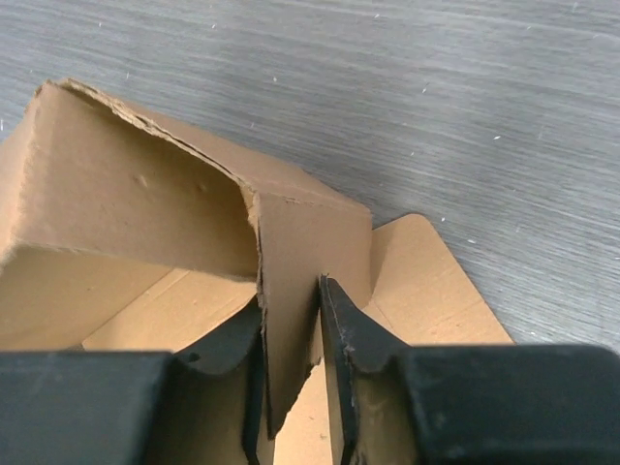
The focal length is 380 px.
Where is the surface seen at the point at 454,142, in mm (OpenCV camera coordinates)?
(93, -59, 236)

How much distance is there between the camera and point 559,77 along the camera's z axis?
0.216 m

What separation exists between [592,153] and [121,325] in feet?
1.180

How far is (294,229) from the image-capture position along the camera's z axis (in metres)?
0.123

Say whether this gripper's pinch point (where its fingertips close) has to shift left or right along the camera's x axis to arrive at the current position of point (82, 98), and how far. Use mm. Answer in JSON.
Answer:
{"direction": "left", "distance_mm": 63}

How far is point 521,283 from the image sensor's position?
0.227 meters

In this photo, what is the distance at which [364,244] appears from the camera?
22.8 centimetres

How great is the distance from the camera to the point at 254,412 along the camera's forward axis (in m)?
0.081

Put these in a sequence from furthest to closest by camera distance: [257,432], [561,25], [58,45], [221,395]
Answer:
[58,45], [561,25], [257,432], [221,395]

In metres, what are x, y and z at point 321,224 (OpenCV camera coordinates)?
(0.006, -0.005, 0.147)

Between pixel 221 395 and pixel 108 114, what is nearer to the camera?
pixel 221 395

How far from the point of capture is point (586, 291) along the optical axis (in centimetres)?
21.6

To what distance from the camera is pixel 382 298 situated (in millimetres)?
254

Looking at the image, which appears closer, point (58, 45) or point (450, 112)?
point (450, 112)

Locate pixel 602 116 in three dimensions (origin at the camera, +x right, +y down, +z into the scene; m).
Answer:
(0.166, -0.067, 0.210)

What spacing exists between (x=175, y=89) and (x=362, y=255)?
204mm

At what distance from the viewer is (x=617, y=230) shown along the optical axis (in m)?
0.210

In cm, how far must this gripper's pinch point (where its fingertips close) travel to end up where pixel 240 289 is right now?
14.7

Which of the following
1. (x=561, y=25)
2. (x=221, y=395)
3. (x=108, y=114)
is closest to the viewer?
(x=221, y=395)

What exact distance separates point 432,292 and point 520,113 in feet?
0.391

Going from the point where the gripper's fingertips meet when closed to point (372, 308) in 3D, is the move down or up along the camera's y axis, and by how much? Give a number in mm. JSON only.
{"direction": "down", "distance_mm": 30}

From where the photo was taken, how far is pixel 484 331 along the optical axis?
0.769 feet

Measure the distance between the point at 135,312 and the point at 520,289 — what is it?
0.289 m

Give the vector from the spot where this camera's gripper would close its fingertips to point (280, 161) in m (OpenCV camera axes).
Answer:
(-0.014, -0.068, 0.103)

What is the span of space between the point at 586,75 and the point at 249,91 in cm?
21.1

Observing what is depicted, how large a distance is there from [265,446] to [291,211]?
0.218ft
